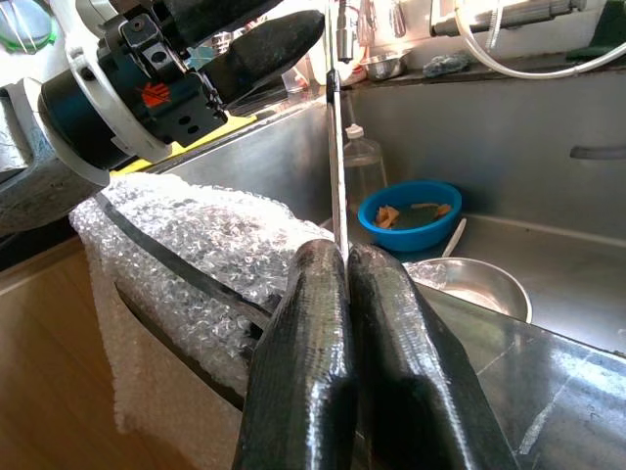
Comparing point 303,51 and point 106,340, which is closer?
point 303,51

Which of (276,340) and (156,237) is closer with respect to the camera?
(276,340)

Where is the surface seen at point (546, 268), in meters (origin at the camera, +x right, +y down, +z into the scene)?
(0.300, 0.048, 0.499)

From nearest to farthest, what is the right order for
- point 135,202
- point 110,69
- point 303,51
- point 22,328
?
point 110,69 → point 303,51 → point 135,202 → point 22,328

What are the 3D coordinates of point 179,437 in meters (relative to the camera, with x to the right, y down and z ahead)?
(-0.116, 0.178, 0.335)

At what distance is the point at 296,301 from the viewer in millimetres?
67

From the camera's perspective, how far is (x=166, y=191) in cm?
38.6

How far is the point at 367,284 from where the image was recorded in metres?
0.07

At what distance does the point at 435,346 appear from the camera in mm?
60

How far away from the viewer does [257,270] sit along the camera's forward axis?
0.21 meters

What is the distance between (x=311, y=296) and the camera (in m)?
0.07

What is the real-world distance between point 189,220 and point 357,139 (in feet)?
1.52

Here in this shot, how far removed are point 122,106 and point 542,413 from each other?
0.624 feet

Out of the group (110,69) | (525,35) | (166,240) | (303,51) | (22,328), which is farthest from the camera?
(22,328)

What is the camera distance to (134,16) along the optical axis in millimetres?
154

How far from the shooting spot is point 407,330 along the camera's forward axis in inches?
2.46

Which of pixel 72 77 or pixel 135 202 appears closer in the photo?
pixel 72 77

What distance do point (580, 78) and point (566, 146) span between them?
0.272 ft

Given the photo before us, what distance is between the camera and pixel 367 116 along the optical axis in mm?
716

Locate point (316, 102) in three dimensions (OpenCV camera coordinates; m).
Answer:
(0.005, -0.229, 0.689)

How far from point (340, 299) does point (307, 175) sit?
2.107ft

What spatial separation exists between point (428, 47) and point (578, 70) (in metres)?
0.24

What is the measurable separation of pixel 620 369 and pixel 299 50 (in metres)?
0.18
